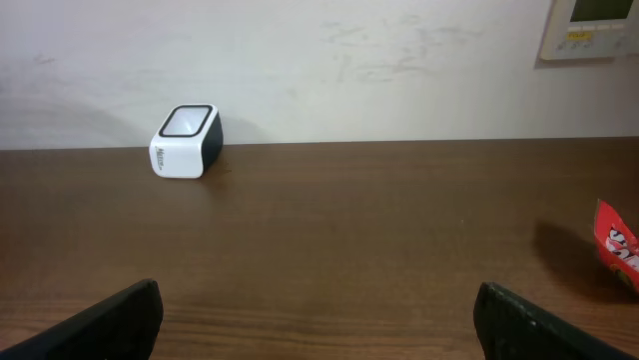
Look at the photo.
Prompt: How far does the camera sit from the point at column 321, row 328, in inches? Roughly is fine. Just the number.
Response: 11

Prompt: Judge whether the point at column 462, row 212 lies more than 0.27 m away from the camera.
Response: yes

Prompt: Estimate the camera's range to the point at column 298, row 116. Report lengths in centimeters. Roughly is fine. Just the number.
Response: 61

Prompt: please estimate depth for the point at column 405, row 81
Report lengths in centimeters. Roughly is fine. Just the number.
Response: 57

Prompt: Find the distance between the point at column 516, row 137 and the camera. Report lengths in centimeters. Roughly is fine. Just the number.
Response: 60

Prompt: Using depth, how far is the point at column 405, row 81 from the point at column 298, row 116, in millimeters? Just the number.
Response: 204

